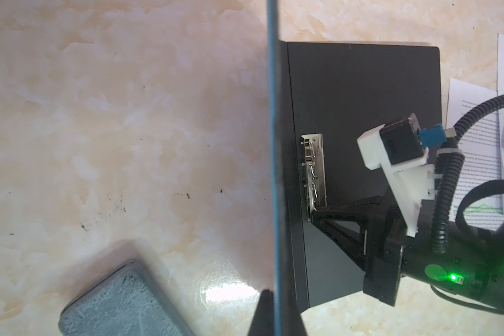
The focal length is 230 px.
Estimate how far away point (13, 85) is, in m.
0.20
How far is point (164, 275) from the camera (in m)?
0.24
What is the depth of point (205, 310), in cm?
25.7
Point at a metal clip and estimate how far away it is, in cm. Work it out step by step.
Position in the image: (313, 140)
Opposite edges: (311, 134), (315, 209)
Size in the image = sqrt((315 - 311)^2 + (209 - 134)^2) = 75 px
Real size ≈ 8.7 cm
Depth = focal length * real size / size in the image = 230 * 8.7 / 75 = 26.7 cm
